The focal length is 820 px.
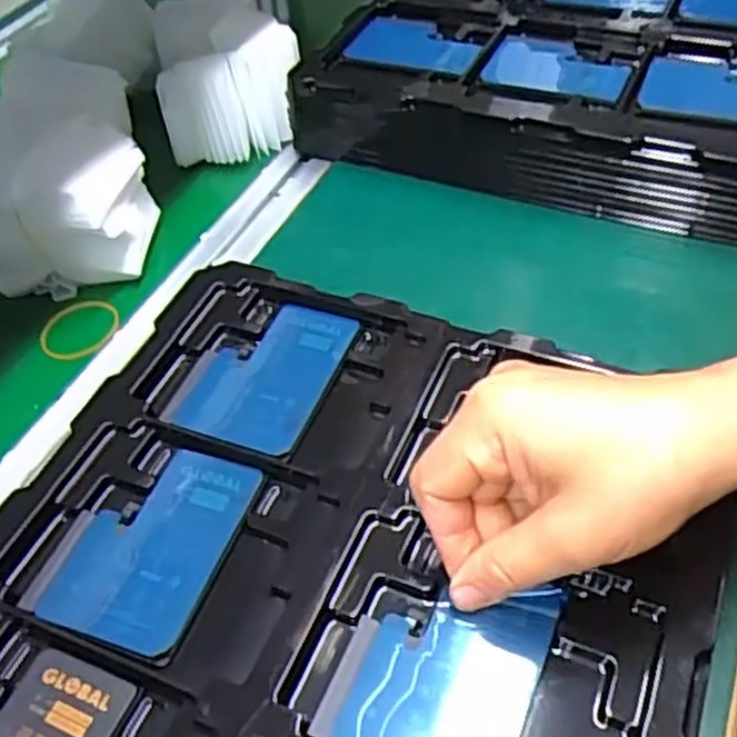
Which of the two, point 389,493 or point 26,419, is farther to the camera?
point 26,419

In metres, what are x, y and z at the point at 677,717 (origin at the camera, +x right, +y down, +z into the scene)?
(0.103, 0.116, 0.274)

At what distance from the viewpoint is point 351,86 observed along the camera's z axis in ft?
1.784

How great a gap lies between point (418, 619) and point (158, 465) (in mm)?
135

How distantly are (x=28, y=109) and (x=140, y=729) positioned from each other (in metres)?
0.364

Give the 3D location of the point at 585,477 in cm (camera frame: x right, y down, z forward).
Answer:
(7.0, 3.5, 26.8)

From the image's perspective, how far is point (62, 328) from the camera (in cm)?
47.0

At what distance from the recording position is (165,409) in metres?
0.384

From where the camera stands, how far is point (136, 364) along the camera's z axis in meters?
0.400

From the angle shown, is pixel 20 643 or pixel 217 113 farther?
pixel 217 113

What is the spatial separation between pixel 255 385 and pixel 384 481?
8.7 cm

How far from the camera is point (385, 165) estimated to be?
546 millimetres

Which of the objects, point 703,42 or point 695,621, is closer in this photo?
point 695,621

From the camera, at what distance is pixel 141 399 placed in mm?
385

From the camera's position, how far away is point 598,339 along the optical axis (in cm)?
44.3

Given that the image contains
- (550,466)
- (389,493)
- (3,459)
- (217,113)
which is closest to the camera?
(550,466)

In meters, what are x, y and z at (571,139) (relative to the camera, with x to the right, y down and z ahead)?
(0.116, -0.131, 0.475)

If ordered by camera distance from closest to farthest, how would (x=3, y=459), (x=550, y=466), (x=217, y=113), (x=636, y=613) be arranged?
(x=550, y=466), (x=636, y=613), (x=3, y=459), (x=217, y=113)

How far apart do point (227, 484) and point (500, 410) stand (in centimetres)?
13.4

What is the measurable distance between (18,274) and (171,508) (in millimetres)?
215

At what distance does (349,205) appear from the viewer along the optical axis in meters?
0.532

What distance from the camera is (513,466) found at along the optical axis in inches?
11.07

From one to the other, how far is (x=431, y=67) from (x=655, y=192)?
0.174 m
